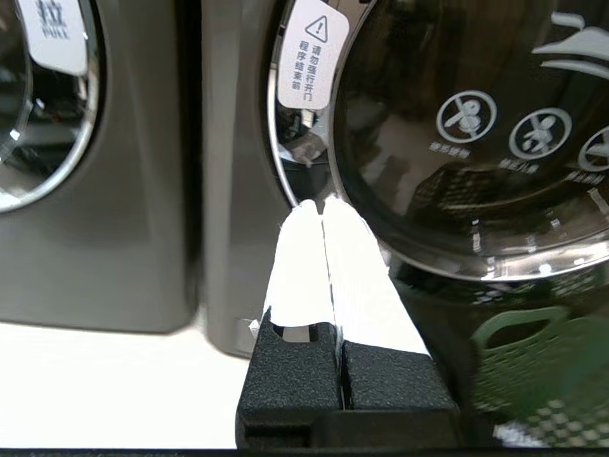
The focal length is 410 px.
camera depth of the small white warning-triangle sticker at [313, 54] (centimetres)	36.4
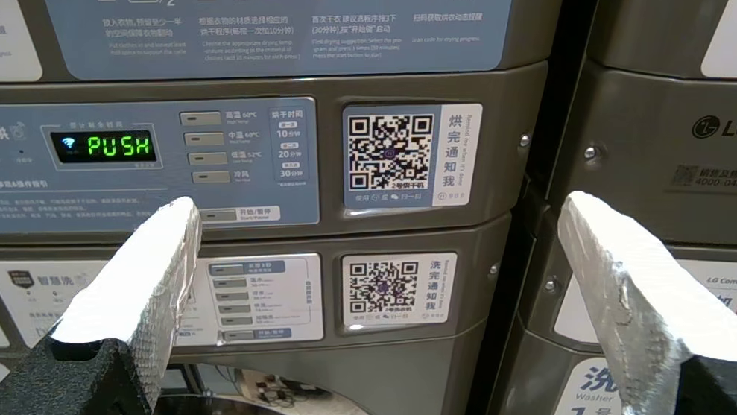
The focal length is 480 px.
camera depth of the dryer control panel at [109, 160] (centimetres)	34.0
